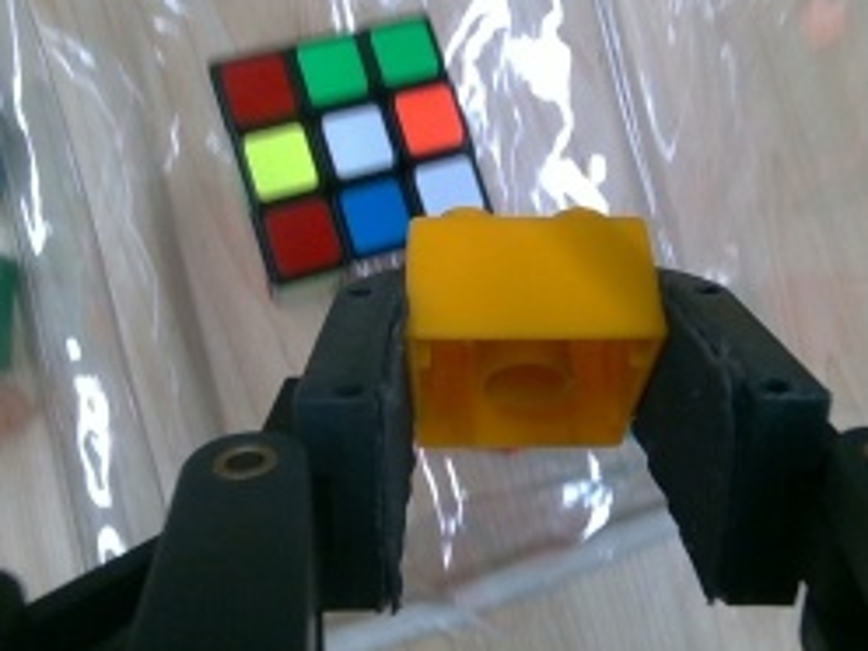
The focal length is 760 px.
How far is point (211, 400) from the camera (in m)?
0.22
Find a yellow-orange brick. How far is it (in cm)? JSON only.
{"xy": [530, 330], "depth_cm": 9.1}
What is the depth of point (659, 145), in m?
0.26
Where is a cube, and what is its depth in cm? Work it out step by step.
Position in the image: (348, 145)
Endpoints: (318, 36), (383, 254)
Size in the image = sqrt((383 - 318)^2 + (254 - 36)^2) = 227 px
Physical size: about 5.5 cm
Distance = focal length * physical size / size in the image = 760 * 5.5 / 227 = 18.4 cm
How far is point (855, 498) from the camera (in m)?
0.06
